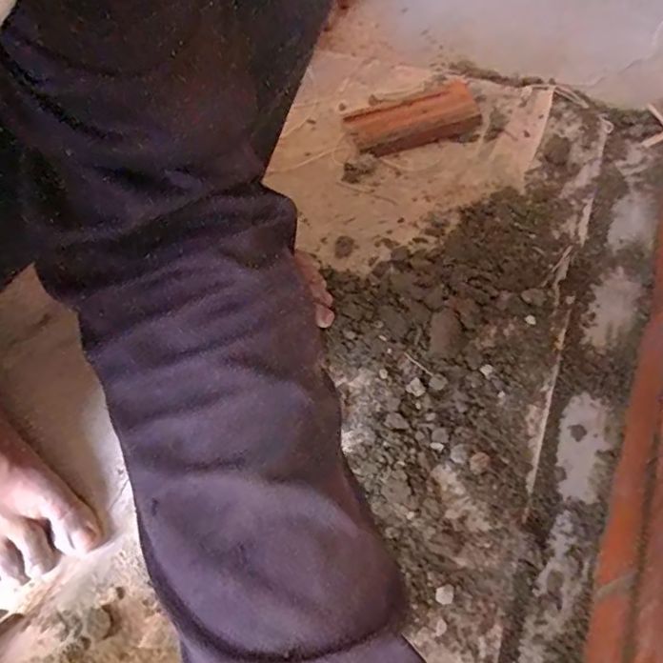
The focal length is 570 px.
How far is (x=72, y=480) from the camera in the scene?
1.449 ft

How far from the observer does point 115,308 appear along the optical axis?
0.770ft

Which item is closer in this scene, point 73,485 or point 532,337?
point 73,485

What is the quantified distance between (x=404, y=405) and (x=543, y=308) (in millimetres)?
162

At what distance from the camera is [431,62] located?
706 millimetres

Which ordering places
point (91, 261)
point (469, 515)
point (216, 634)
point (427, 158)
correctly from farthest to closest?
point (427, 158)
point (469, 515)
point (91, 261)
point (216, 634)

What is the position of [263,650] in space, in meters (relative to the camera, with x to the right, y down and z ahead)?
(-0.020, 0.095, 0.170)

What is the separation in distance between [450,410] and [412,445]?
0.045 m

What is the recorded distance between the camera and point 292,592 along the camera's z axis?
178mm

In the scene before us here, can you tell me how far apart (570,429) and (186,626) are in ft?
1.221

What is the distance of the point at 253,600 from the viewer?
17.7 cm

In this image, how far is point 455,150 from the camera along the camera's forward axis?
0.620 metres

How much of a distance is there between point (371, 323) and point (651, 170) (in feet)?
1.197

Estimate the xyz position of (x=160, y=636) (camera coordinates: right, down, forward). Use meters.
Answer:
(-0.115, 0.205, 0.384)

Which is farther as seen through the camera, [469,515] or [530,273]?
[530,273]

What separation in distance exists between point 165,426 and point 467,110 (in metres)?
0.549

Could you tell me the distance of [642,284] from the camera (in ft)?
1.752

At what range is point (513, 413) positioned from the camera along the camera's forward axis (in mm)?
460

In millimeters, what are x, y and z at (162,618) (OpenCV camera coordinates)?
(-116, 196, 390)

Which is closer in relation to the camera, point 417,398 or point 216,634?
point 216,634

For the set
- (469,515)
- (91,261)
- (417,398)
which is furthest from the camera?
(417,398)

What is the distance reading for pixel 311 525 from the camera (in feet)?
0.618

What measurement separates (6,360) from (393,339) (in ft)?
1.106
